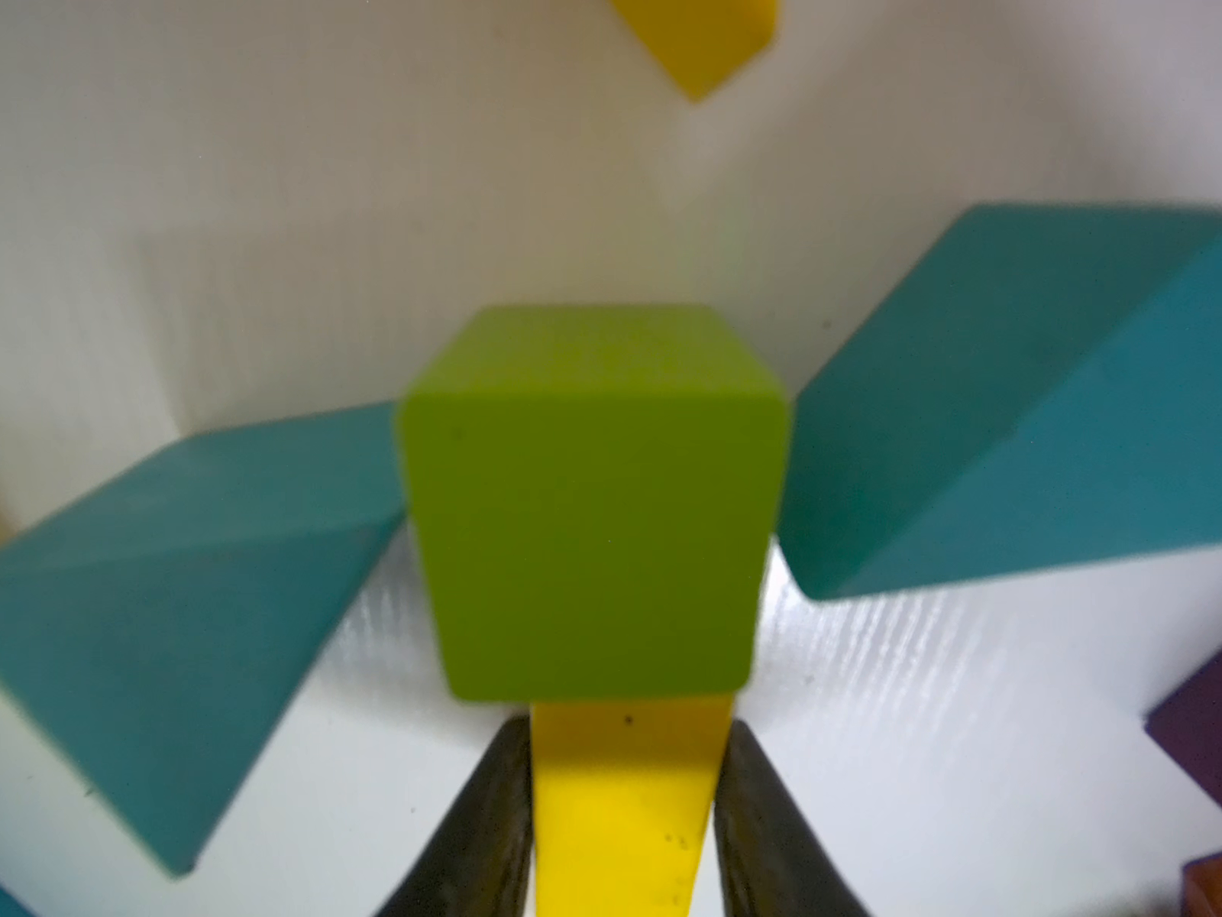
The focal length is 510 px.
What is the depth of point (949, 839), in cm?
11.9
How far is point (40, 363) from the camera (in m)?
0.062
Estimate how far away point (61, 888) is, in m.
0.107
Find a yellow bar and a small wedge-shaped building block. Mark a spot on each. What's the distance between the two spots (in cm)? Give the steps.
Yellow bar: at (625, 762), depth ≈ 7.8 cm
Small wedge-shaped building block: at (1088, 396), depth ≈ 3.9 cm
Gap across the image ≈ 6.0 cm
Depth gap = 7.8 - 3.9 = 3.9 cm
Straight-line distance = √(gap across the image² + depth gap²) = √(6.0² + 3.9²) = 7.2 cm
